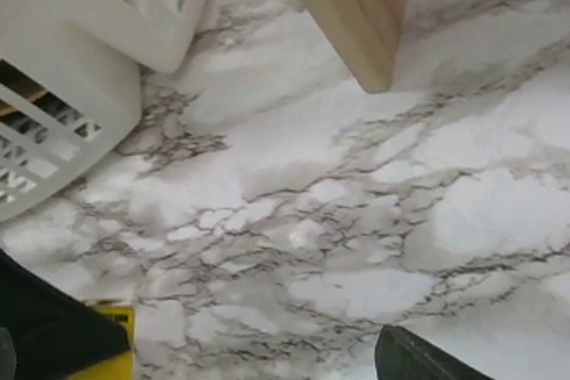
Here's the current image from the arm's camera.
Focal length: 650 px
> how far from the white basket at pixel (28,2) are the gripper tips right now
Approximately 266 millimetres.
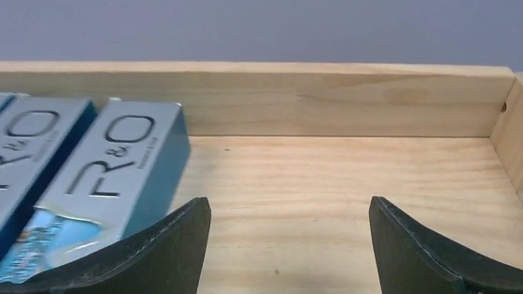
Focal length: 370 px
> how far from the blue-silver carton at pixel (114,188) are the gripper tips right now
Approximately 91 millimetres.
